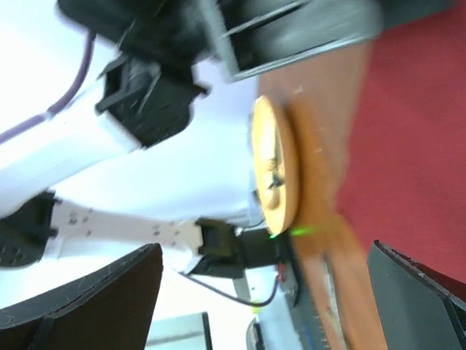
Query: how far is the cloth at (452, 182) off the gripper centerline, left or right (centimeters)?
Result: right by 9.8cm
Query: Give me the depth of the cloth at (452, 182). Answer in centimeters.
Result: 19.2cm
